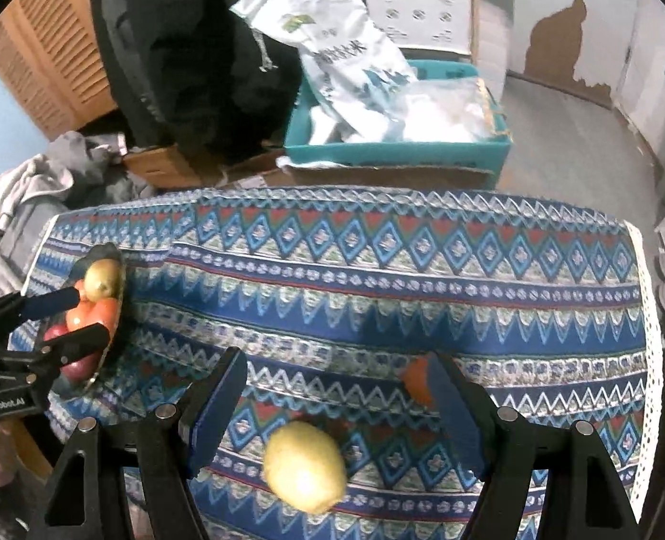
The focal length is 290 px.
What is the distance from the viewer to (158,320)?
28.7cm

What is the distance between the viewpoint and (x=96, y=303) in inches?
11.32

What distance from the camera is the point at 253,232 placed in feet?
1.076

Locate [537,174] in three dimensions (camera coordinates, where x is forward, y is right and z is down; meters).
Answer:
(0.751, 0.664, -0.315)

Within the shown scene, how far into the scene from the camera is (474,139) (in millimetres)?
380

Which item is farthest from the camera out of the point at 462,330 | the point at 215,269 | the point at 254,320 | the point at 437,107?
the point at 437,107

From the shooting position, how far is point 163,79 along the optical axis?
39.4 centimetres

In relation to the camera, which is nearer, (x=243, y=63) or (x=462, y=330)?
(x=462, y=330)

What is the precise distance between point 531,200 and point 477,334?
165 mm

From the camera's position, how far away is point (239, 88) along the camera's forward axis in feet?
1.695

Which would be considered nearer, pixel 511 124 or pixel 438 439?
pixel 438 439

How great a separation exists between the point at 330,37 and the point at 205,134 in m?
0.324

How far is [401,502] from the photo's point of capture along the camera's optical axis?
0.185 metres

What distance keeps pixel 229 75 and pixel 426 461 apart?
0.710m

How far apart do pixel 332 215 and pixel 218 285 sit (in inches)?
5.79

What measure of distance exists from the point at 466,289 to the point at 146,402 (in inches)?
13.91

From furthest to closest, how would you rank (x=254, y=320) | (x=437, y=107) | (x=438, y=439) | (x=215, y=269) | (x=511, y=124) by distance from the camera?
1. (x=511, y=124)
2. (x=437, y=107)
3. (x=215, y=269)
4. (x=254, y=320)
5. (x=438, y=439)

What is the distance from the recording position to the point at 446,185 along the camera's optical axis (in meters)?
0.437

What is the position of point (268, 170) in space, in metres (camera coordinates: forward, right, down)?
(0.768, -0.178, -0.276)

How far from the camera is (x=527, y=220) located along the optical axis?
0.265m

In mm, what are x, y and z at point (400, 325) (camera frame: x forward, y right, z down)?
(268, 64, 52)

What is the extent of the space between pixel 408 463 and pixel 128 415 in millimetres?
290

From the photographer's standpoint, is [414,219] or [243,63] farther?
[243,63]
